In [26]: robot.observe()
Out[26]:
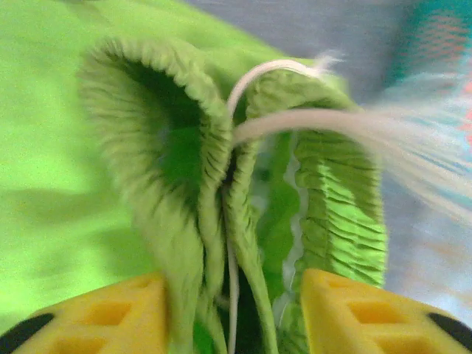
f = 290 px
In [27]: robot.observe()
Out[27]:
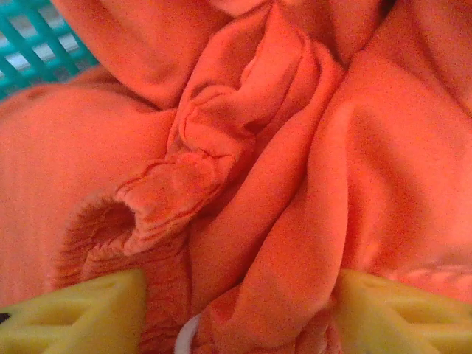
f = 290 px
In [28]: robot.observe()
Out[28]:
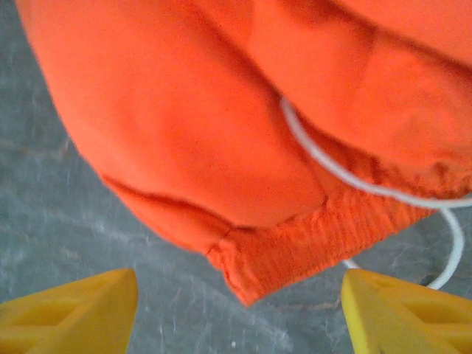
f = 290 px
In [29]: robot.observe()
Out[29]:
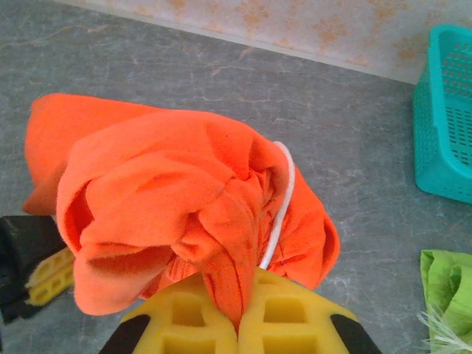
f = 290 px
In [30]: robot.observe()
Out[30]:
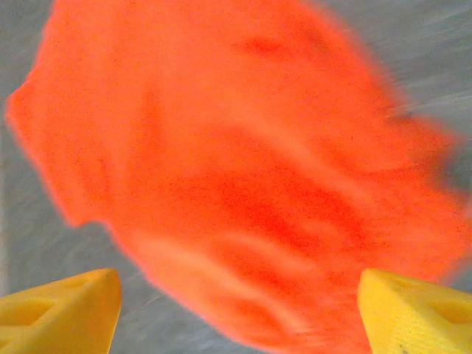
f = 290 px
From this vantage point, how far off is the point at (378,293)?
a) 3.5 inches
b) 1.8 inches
a
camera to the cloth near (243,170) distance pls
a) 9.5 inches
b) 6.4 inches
a
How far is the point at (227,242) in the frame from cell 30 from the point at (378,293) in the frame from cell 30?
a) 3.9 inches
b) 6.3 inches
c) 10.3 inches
b
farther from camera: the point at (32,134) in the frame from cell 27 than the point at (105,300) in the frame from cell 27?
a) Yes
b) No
a
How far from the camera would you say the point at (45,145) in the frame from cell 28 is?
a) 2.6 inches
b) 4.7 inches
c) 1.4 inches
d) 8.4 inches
d
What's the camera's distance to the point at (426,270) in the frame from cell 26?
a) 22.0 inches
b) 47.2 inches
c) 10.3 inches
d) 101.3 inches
a
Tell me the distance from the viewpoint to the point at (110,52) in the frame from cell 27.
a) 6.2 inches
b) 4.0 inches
b
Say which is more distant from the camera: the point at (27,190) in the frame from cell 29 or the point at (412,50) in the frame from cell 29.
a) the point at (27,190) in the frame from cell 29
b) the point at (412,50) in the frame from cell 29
b
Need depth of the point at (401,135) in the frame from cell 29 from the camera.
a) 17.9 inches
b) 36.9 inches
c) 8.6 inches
a
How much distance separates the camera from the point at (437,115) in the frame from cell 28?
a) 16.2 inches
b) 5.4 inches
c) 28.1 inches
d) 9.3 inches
b
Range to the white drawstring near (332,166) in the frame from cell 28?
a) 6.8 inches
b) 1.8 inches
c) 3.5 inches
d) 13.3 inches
a
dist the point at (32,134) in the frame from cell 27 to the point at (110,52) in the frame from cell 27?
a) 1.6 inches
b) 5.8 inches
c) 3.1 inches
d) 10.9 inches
a
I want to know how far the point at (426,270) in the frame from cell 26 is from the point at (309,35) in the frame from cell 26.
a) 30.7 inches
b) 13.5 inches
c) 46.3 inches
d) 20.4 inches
d
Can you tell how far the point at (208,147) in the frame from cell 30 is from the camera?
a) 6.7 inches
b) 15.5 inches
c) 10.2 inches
c
